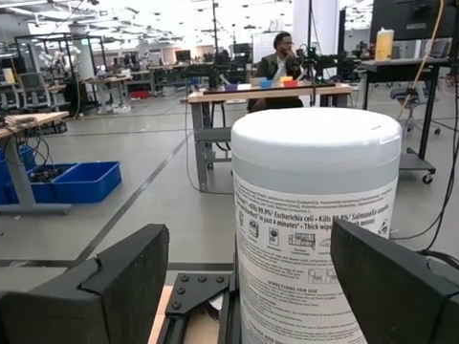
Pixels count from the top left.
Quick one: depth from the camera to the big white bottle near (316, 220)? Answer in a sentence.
Looking through the camera, the big white bottle near (316, 220) is about 17.1 centimeters away.
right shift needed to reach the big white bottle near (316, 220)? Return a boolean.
True
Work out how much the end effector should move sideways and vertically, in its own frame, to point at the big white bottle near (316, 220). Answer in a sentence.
To line the gripper up with the big white bottle near (316, 220) in its own frame, it should move 4.4 centimeters right and 2.7 centimeters down.
